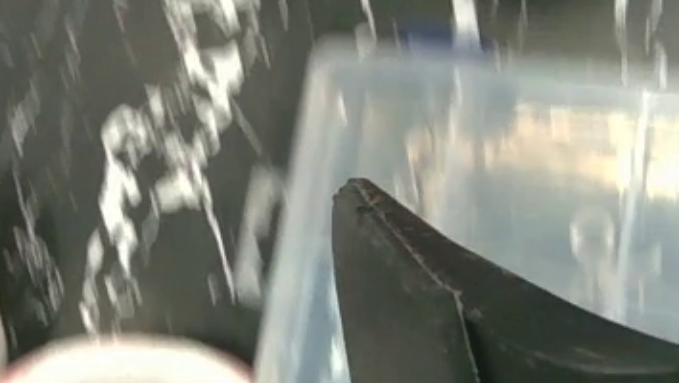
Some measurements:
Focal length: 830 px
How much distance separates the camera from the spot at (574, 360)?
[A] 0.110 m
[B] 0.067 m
[B] 0.067 m
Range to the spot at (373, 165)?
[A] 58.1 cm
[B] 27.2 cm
[B] 27.2 cm
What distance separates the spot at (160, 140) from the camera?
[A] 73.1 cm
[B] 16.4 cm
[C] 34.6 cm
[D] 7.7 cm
[C] 34.6 cm
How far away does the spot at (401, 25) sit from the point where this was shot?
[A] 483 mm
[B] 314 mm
[B] 314 mm
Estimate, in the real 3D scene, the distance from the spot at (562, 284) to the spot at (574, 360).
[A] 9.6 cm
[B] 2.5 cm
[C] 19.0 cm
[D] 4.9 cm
[C] 19.0 cm
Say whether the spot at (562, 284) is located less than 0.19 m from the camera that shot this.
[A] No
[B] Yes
[A] No
